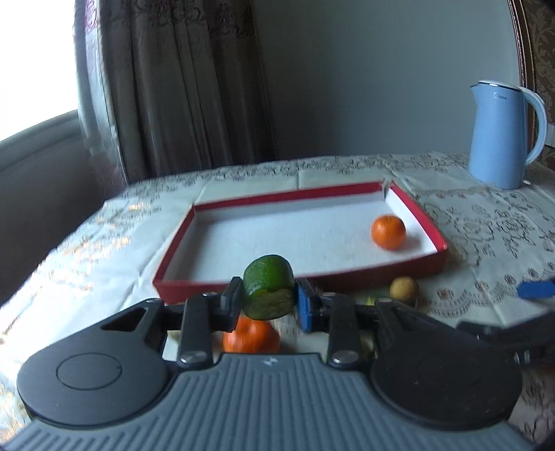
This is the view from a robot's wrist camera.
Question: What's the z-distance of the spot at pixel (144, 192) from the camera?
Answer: 59cm.

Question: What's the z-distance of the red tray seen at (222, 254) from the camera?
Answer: 32cm.

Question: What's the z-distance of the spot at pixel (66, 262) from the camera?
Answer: 35cm.

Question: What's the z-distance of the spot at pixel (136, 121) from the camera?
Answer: 67cm.

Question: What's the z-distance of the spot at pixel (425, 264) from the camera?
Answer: 23cm.

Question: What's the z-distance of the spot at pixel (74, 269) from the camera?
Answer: 33cm.

